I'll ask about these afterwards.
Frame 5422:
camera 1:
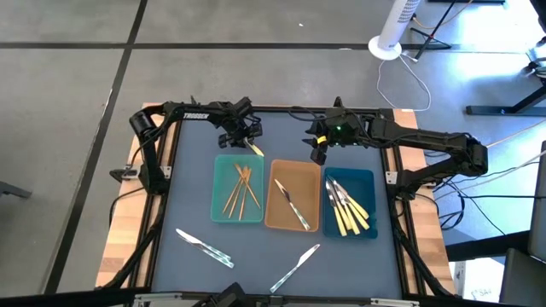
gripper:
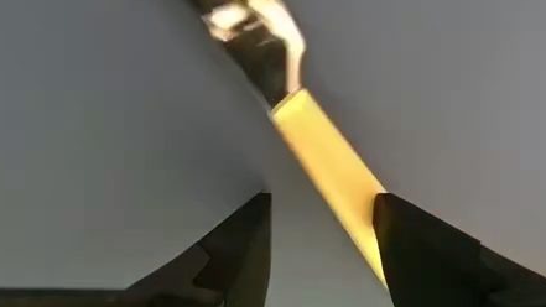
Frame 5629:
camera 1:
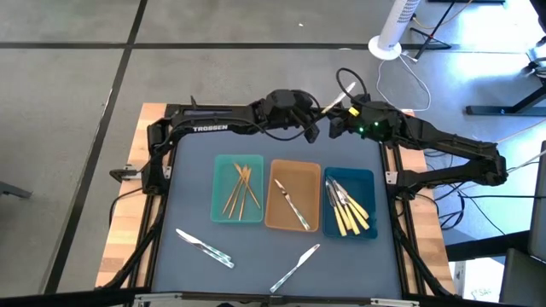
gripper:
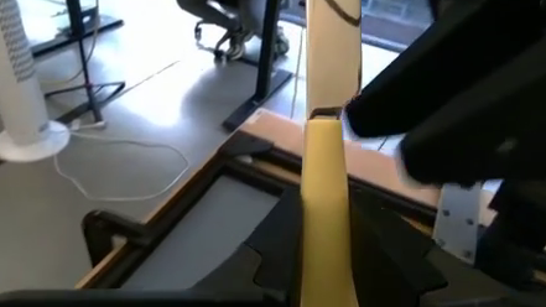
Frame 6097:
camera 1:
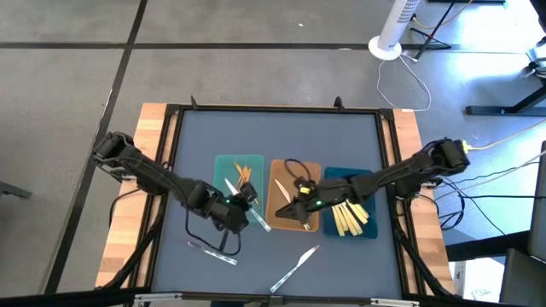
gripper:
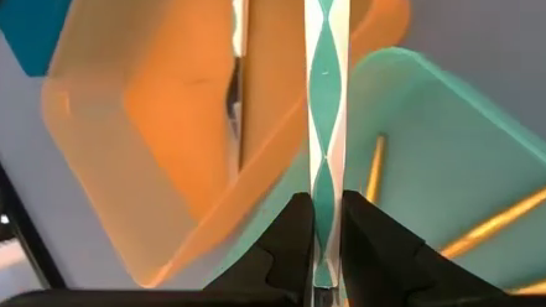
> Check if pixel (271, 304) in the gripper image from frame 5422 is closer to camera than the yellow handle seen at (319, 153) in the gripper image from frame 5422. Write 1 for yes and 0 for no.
0
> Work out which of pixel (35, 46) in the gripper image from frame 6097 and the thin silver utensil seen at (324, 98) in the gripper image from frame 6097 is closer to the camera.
thin silver utensil seen at (324, 98) in the gripper image from frame 6097
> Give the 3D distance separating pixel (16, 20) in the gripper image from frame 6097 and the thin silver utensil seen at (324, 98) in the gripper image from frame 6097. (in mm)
390
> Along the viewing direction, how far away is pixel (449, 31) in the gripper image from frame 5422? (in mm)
99
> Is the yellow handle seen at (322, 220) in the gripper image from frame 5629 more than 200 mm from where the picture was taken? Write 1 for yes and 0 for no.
0
